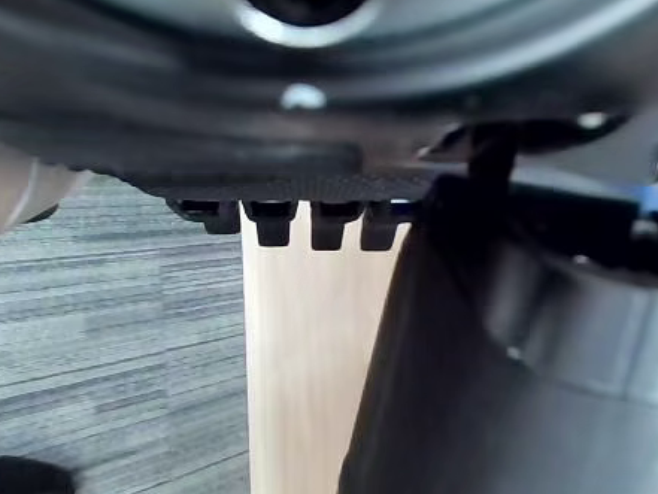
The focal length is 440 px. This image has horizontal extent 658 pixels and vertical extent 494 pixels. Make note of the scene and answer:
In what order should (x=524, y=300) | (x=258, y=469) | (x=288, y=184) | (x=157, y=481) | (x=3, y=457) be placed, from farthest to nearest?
(x=258, y=469), (x=157, y=481), (x=3, y=457), (x=288, y=184), (x=524, y=300)

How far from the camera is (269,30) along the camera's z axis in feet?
0.160

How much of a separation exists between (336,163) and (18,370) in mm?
574

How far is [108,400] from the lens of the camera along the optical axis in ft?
1.804

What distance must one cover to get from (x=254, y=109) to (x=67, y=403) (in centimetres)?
59.7

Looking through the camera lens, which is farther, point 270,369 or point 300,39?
point 270,369

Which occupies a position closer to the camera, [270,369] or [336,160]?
[336,160]

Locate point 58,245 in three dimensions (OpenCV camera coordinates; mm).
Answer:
(-316, -1, 511)

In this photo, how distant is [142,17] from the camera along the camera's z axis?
0.047m

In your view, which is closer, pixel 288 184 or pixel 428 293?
pixel 428 293

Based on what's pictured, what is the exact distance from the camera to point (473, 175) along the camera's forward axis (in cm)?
6.1

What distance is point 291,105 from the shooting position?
53 millimetres

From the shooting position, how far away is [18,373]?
1.613 feet

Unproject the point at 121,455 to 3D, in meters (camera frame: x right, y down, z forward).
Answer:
(-0.268, 0.270, 0.561)

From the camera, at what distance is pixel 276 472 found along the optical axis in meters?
0.657

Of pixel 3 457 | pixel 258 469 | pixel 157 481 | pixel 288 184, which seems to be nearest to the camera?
pixel 288 184

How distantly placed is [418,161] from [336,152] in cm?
1.3

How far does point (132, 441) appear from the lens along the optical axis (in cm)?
56.9

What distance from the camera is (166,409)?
59.3cm

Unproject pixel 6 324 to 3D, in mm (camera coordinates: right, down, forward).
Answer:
(-359, 87, 482)

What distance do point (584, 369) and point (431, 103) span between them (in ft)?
0.107

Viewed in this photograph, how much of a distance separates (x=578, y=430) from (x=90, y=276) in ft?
1.906

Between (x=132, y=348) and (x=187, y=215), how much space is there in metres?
0.493
